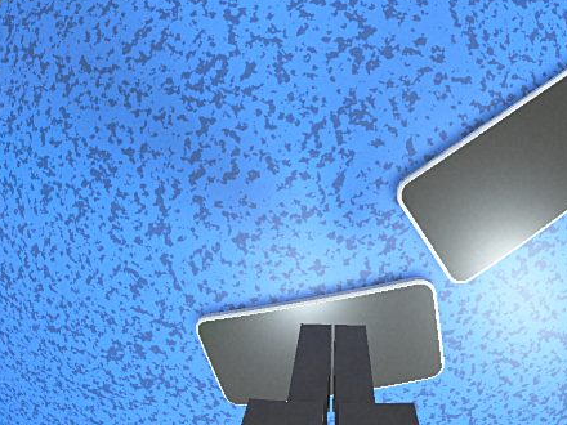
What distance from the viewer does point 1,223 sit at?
10.83 inches

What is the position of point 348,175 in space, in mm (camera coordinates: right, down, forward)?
(37, -21, 223)

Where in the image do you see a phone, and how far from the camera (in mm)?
(271,334), 246 mm

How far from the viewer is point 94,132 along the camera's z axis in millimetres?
242

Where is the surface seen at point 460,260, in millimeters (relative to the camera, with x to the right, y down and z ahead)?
(104, 28, 215)

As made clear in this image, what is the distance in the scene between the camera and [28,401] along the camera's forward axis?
12.93 inches

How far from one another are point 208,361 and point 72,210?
14.6 centimetres

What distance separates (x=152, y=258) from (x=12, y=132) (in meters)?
0.154

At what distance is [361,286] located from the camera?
23.8cm

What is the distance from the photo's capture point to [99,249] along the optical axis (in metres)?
0.262

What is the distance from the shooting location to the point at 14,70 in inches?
9.50

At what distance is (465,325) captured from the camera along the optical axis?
23.3 cm

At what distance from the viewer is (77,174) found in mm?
251
